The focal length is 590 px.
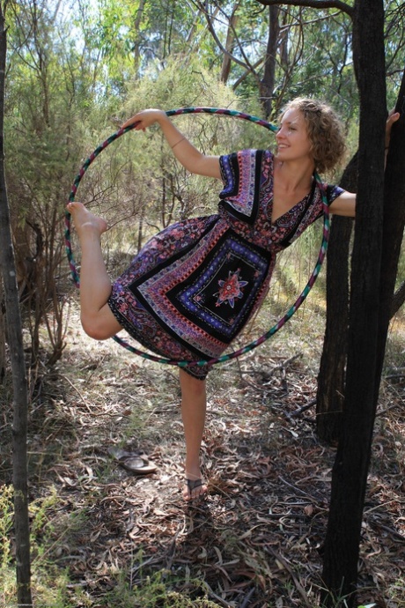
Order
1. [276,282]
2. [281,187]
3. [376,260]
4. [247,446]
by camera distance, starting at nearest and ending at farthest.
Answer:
[376,260] → [281,187] → [247,446] → [276,282]

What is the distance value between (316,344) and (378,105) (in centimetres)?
332

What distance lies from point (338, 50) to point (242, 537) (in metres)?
11.3

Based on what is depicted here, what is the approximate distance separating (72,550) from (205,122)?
347 centimetres

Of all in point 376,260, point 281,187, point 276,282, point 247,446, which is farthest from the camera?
point 276,282

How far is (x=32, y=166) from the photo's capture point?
3393mm

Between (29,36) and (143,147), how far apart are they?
1509 millimetres

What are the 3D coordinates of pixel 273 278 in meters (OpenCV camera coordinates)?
(0.81, -0.30, 6.70)

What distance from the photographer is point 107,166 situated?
4215 millimetres

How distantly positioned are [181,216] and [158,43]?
15.8 m

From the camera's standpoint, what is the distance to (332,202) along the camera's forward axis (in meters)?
2.53

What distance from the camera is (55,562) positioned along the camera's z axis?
241 cm

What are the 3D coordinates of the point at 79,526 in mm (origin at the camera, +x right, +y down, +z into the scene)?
(-558, 1010, 2680)

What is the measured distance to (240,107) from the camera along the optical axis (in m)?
5.52

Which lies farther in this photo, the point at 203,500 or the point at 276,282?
the point at 276,282

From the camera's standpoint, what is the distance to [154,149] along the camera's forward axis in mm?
4973

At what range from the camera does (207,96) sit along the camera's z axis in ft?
16.8

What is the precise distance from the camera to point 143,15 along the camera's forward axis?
11633 mm

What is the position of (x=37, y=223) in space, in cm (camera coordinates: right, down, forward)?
(-109, -53, 389)

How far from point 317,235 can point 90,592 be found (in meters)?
4.53

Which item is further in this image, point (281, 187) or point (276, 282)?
point (276, 282)

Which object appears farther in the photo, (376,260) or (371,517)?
(371,517)

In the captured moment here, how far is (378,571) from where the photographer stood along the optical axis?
2.45 meters
